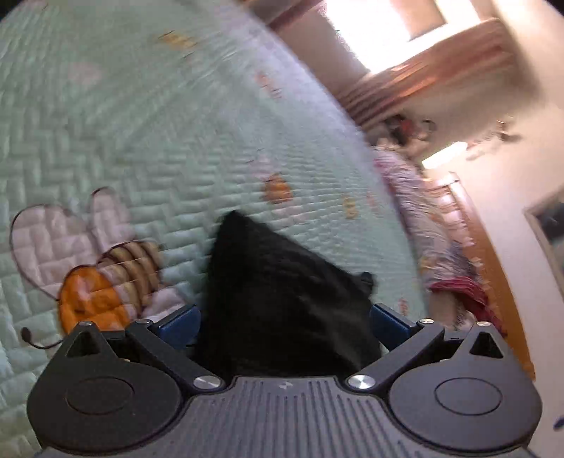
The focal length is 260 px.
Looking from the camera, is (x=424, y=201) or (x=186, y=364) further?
(x=424, y=201)

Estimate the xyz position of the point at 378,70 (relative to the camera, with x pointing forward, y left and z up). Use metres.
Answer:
(2.061, -0.906, 1.689)

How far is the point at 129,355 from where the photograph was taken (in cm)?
7.9

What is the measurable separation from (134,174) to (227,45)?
1.945 feet

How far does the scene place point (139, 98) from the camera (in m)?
0.251

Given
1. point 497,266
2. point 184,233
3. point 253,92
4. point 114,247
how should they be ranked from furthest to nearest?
point 497,266
point 253,92
point 184,233
point 114,247

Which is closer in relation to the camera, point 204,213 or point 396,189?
point 204,213

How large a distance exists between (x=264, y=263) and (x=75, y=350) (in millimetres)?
171

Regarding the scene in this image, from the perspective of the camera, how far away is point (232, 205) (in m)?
0.315

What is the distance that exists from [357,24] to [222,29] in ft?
6.716

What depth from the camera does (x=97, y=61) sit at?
206 mm

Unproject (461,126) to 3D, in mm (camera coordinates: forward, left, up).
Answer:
(2184, -1910, 1261)

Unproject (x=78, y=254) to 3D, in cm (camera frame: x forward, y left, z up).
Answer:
(15.2, 15.4, -0.8)

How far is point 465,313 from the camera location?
1.005 m

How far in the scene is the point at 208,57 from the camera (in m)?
0.442

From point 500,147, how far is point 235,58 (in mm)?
2578

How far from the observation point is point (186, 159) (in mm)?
284

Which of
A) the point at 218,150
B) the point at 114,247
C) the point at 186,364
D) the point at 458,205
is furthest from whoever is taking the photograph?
the point at 458,205

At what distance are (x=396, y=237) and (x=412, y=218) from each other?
1.453 feet

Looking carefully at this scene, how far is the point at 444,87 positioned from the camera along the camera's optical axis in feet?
6.740

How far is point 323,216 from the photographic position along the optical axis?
530 millimetres

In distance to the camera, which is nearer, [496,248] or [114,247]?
[114,247]

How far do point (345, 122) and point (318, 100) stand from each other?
399 millimetres
